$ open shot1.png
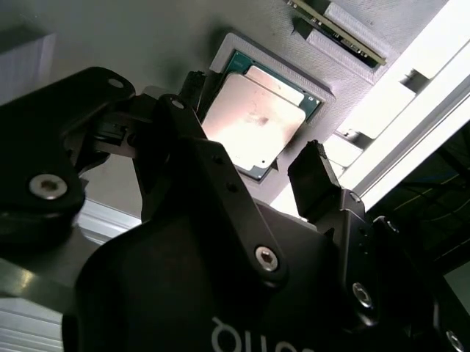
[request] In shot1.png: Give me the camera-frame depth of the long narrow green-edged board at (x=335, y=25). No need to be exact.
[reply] about 10 centimeters
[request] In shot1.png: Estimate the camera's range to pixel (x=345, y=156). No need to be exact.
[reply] about 18 centimeters
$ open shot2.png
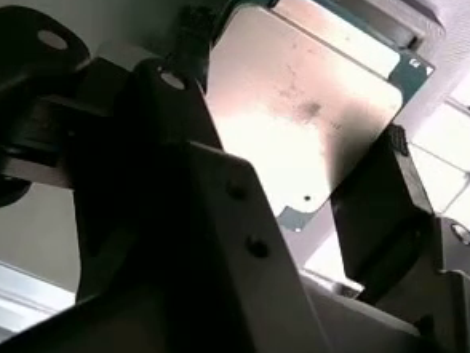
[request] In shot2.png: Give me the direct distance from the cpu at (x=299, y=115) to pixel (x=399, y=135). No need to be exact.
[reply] about 3 centimeters
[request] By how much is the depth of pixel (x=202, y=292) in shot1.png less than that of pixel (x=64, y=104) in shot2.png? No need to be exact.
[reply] 4 centimeters
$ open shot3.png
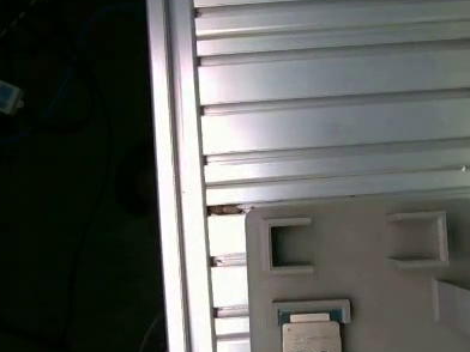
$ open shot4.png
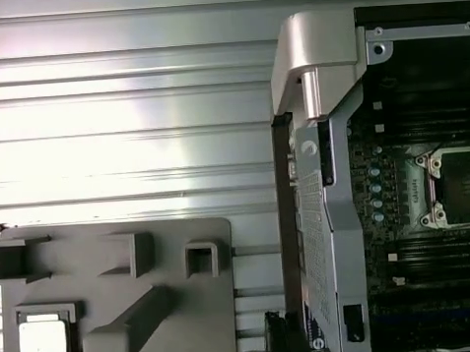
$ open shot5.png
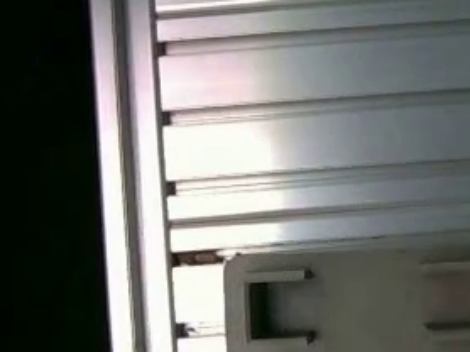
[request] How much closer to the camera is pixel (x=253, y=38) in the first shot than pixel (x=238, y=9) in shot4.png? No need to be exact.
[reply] 26 centimeters
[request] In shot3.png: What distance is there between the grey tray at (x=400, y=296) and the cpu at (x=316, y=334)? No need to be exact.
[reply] about 7 centimeters
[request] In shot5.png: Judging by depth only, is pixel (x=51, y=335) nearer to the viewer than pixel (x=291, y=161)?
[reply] no
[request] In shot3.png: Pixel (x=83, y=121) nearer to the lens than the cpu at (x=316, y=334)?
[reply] no
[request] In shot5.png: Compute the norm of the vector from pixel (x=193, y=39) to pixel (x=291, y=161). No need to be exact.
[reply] about 9 centimeters
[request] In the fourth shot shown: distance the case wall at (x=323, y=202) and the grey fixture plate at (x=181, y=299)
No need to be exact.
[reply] about 20 centimeters
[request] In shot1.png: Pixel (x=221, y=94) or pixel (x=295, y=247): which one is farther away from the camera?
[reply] pixel (x=221, y=94)
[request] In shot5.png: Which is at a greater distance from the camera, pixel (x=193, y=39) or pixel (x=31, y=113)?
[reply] pixel (x=31, y=113)
